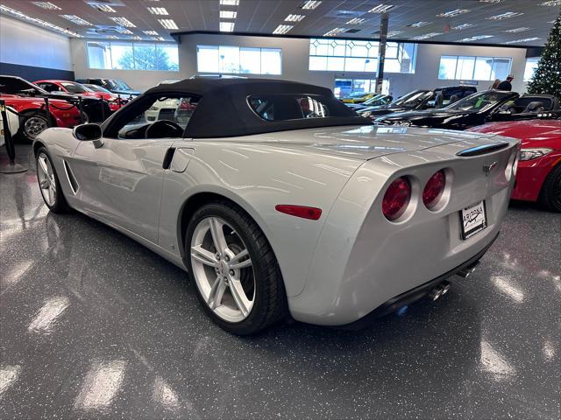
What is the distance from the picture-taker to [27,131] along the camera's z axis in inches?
327

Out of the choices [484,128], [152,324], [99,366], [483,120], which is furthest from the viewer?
[483,120]

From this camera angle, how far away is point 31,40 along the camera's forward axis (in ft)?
73.7

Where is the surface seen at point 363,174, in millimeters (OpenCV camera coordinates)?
(286, -123, 1336)

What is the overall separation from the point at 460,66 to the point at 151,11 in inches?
898

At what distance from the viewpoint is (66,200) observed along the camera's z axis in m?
3.50

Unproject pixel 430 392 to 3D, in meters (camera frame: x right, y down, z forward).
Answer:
(0.62, 0.75, 1.59)

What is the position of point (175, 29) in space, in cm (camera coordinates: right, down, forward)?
(-613, -1060, 2267)

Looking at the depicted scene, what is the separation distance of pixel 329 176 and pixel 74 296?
1771mm

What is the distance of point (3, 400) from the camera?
152 centimetres

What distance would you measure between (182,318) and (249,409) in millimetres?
732

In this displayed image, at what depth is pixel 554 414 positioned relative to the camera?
1.48 metres

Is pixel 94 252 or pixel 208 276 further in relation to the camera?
pixel 94 252

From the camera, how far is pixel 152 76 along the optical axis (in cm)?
2731

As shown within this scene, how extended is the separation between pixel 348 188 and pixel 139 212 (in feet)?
4.78

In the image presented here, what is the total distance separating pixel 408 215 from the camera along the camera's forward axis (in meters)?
1.44

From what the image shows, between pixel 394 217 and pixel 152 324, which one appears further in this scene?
pixel 152 324

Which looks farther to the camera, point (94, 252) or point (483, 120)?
point (483, 120)

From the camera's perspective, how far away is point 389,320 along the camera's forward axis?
82.3 inches

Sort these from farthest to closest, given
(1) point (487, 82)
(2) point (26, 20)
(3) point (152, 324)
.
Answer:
(1) point (487, 82) > (2) point (26, 20) > (3) point (152, 324)

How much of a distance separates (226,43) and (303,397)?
27195mm

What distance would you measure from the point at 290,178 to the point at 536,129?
12.5 ft

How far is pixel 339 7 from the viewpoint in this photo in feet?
53.5
